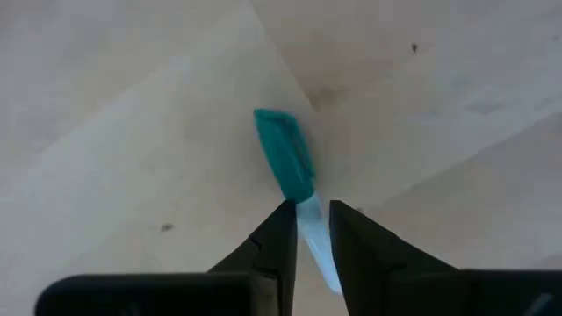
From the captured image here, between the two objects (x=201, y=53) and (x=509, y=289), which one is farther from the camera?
(x=201, y=53)

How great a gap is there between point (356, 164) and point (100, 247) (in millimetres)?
131

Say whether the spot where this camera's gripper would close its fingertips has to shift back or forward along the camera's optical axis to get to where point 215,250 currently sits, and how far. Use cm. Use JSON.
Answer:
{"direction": "forward", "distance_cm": 2.8}

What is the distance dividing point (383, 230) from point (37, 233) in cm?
16.4

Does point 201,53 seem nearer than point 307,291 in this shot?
Yes

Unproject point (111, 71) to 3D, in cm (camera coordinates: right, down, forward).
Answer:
(-6.8, -3.6, 11.2)

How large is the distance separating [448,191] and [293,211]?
0.071 metres

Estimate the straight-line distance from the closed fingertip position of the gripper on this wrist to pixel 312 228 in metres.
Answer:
0.018

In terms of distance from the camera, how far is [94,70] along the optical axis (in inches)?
4.43

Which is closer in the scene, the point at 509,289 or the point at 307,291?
the point at 509,289

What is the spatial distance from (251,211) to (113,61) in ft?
0.273

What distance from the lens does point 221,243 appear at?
13.6cm

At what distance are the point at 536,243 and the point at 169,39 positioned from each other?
17.7 cm

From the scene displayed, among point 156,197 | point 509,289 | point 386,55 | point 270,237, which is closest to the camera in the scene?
point 509,289

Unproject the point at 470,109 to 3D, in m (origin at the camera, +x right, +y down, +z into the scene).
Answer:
(0.072, -0.020, 0.109)

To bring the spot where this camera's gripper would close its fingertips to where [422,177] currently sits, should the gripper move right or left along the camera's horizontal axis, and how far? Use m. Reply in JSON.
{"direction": "right", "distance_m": 0.048}

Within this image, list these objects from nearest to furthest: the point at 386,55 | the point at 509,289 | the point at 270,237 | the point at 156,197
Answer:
the point at 509,289 → the point at 270,237 → the point at 386,55 → the point at 156,197

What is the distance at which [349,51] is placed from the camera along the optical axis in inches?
4.12

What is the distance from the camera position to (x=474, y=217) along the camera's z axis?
123 millimetres

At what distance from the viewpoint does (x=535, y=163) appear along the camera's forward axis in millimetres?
114

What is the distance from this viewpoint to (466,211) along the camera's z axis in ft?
0.402

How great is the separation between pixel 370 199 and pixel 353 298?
0.173 ft

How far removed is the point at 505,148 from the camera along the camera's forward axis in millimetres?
113

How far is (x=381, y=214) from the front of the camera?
0.126 meters

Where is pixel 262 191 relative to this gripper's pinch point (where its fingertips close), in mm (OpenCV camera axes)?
(-19, -5, 16)

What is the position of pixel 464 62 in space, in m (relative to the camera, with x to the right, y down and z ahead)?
(0.066, -0.036, 0.103)

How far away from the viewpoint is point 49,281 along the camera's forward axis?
0.494 ft
